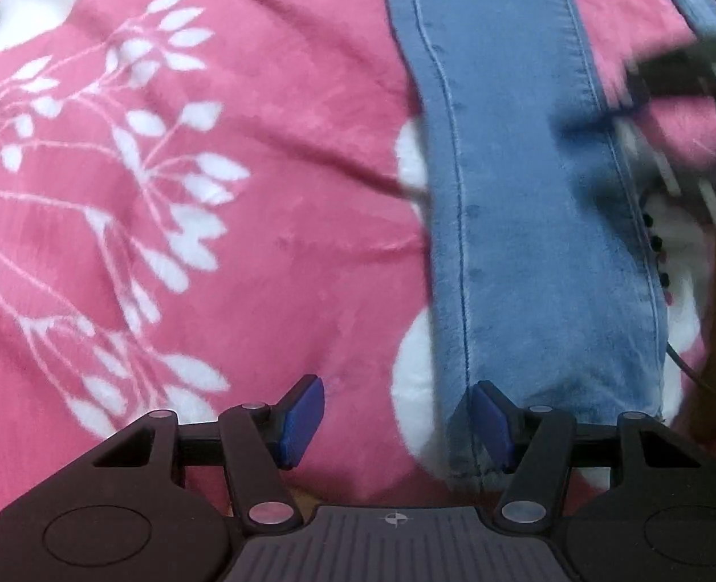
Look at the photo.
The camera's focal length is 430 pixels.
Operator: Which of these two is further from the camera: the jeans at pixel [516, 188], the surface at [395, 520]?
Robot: the jeans at pixel [516, 188]
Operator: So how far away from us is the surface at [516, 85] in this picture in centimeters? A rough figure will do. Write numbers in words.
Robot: sixteen centimetres
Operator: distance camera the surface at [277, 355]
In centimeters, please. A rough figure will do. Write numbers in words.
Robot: twelve centimetres
